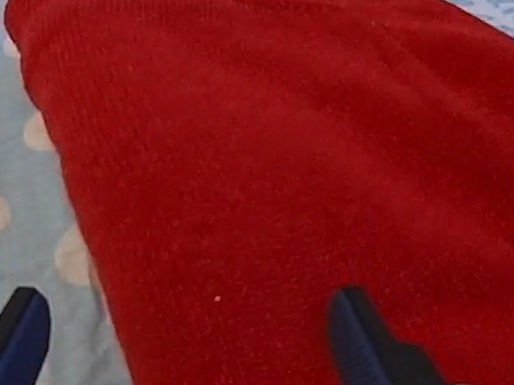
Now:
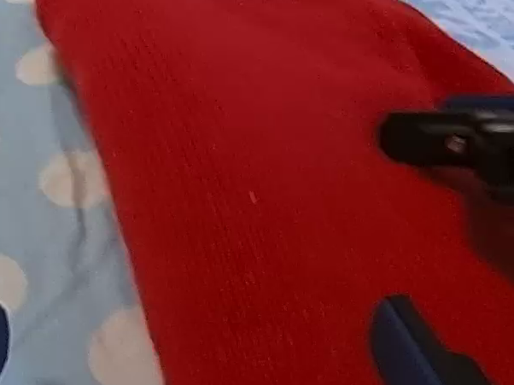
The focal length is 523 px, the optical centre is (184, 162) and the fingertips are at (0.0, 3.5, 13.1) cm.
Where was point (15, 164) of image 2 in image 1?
[28, 241]
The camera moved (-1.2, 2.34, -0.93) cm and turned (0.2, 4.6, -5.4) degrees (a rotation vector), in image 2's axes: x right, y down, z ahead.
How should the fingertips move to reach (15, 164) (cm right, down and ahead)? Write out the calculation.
Same point in image 1: (28, 241)
Lens distortion: small
Without the rotation = (28, 241) rotated by (-0.2, -4.6, 5.4) degrees = (-26, 228)
Shift in y = 228 - 164 = 64 px
Pixels from centre = 228 - 162 = 66 px
Depth = (focal length · move down - pixels from centre · move ahead) / shift = (523 · 2.34 - 66 · (-0.93)) / 64 = (1223.82 - (-61.38)) / 64 = 1285.2 / 64 = 20.1 cm
Right of the camera ≈ -6.7 cm
Down from the camera ≈ 0.1 cm
From the fingertips = (right, down, depth) - fingertips = (-6.7, 0.1, 20.1) - (0.0, 3.5, 13.1) = (-6.7, -3.4, 7.0) cm
If I closed now, would that point be between the fingertips? no
